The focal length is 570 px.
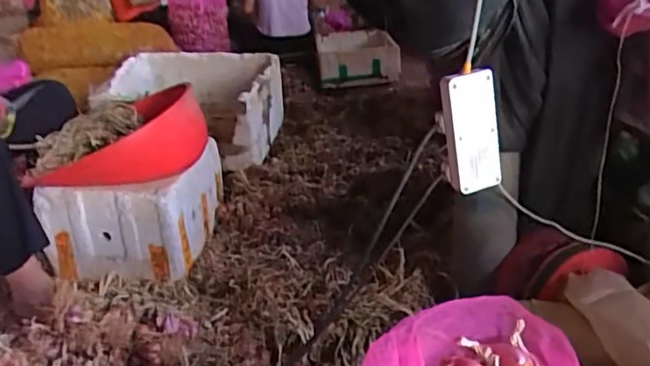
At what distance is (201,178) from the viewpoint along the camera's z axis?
1.67 meters

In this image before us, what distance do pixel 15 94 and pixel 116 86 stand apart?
2.010ft

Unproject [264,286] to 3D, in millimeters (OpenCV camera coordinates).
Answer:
(-141, 244, 1339)

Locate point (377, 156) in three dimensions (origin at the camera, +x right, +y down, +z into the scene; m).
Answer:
(0.211, -0.108, 2.311)

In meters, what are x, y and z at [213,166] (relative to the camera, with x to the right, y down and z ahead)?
(-0.351, -0.051, 1.790)

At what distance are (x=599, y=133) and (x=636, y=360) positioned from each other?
1.529ft

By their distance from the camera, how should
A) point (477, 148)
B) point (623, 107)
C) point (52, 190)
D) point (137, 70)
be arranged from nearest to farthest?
point (477, 148) → point (623, 107) → point (52, 190) → point (137, 70)

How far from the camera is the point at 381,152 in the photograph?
2296 millimetres

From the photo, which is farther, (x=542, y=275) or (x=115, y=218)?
(x=115, y=218)

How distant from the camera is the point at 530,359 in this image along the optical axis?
621mm

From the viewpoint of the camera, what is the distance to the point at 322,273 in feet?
4.84

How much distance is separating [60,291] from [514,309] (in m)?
0.84

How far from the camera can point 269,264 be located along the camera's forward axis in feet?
5.28

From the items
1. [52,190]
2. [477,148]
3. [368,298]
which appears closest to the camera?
[477,148]

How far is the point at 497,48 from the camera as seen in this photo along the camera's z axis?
1063mm

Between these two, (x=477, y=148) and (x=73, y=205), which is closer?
(x=477, y=148)

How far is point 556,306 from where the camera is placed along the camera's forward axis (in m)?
1.14

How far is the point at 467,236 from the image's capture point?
4.471ft

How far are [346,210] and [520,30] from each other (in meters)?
0.99

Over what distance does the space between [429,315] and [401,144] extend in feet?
5.47

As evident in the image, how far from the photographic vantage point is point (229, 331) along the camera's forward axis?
1201mm

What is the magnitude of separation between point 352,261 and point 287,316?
468mm

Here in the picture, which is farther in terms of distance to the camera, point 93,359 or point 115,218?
point 115,218
